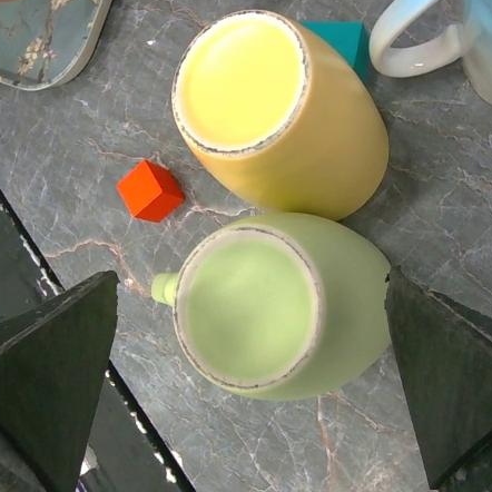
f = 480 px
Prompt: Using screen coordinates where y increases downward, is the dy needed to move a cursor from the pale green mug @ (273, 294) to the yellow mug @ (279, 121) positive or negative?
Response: Negative

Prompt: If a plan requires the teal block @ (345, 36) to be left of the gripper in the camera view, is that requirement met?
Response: No

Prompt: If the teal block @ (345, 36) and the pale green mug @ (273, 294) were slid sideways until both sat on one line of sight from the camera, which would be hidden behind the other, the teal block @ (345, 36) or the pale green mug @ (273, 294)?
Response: The teal block

